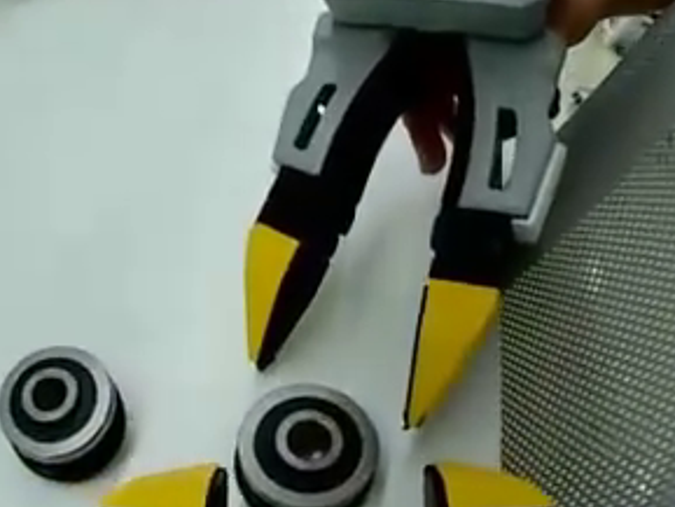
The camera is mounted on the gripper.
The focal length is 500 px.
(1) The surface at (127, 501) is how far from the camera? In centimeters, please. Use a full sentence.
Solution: From the viewpoint of this photo, the surface at (127, 501) is 8.8 cm away.
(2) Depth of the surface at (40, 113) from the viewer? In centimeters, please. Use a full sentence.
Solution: The estimated depth of the surface at (40, 113) from the camera is 28.3 cm.
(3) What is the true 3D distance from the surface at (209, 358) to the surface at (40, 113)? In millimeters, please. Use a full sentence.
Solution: Taking depth into account, the surface at (209, 358) and the surface at (40, 113) are 231 mm apart.
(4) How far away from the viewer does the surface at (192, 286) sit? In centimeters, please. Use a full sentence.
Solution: In camera coordinates, the surface at (192, 286) has a depth of 19.6 cm.
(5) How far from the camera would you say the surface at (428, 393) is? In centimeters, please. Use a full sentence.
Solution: From the lens, the surface at (428, 393) is about 14.3 cm away.
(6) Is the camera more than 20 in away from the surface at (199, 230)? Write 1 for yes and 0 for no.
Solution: 0
